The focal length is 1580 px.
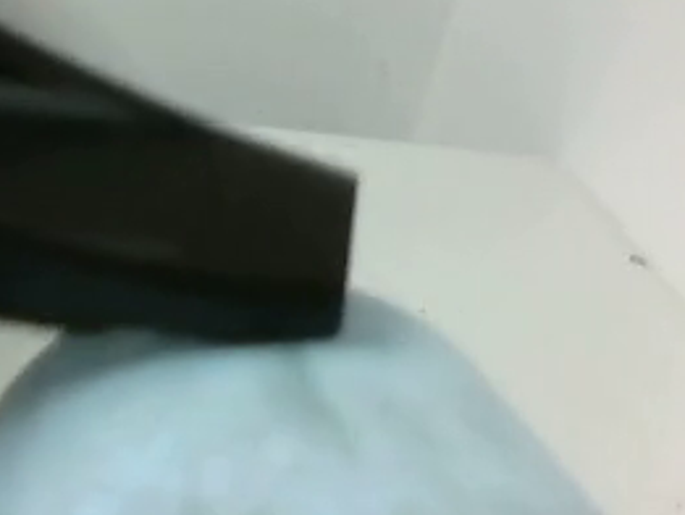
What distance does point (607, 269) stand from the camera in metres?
1.05

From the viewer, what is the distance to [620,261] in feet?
3.48

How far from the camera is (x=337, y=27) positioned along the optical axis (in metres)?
1.10

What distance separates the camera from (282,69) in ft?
3.64

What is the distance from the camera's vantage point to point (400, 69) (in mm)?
1148

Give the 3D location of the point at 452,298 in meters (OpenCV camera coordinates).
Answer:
(0.066, 0.025, 0.984)

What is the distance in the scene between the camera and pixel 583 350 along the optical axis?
3.148 feet

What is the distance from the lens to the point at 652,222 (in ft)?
3.22

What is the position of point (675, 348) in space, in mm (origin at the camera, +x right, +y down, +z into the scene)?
(195, 55, 978)

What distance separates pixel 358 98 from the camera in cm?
115.3

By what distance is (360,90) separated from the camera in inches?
45.21
